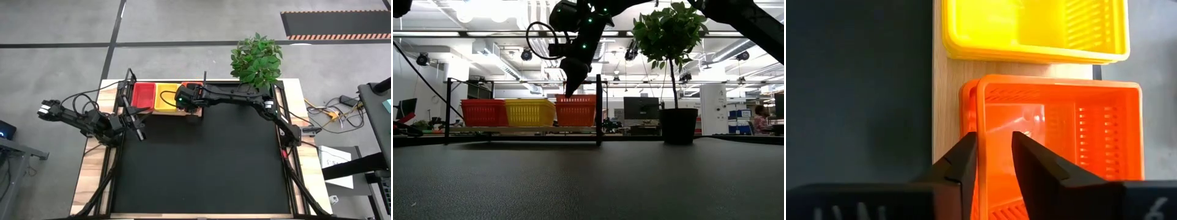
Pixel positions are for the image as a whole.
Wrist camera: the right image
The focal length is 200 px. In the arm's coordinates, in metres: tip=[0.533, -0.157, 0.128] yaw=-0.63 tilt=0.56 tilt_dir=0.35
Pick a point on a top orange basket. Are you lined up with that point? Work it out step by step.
Top orange basket: at (1061, 134)
Where the gripper would land: (953, 137)
Error right in the picture ~ 0.104 m
Error up in the picture ~ 0.003 m
Picture right, in the arm's axes = (cos(yaw), sin(yaw)) = (cos(-0.63), sin(-0.63)) = (0.808, -0.589)
Picture up, in the arm's axes = (-sin(yaw), cos(yaw)) = (0.589, 0.808)
Move = error right * picture right + error up * picture up = 0.104 * (0.808, -0.589) + 0.003 * (0.589, 0.808) = (0.086, -0.059) m
Goal = tip + move = (0.533, -0.157) + (0.086, -0.059) = (0.619, -0.216) m
Distance to move = sqrt(0.086**2 + (-0.059)**2) = 0.104 m
Lined up (within 0.02 m)? 0.104 >= 0.02, so no
